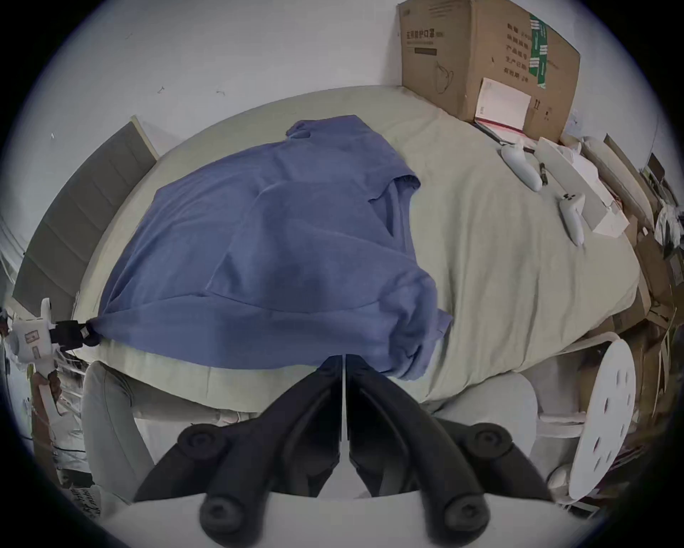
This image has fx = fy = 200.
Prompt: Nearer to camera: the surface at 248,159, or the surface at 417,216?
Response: It looks like the surface at 417,216 is nearer.

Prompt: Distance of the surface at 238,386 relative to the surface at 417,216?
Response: Around 27.1 cm.

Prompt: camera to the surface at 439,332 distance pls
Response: Looks like 16.0 cm.

